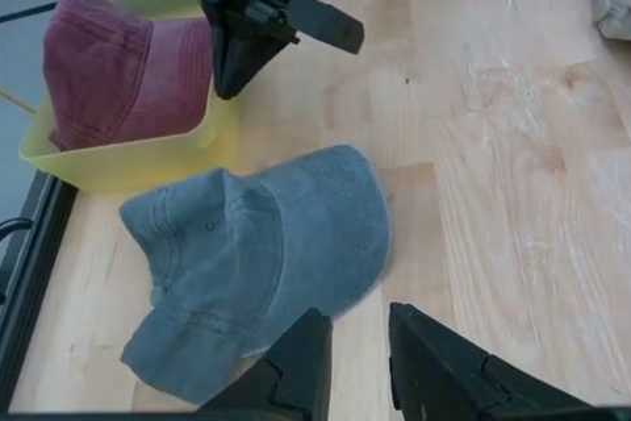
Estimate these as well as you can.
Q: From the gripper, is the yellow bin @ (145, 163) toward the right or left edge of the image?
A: Left
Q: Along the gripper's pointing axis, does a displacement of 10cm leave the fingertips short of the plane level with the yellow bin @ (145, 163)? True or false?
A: True
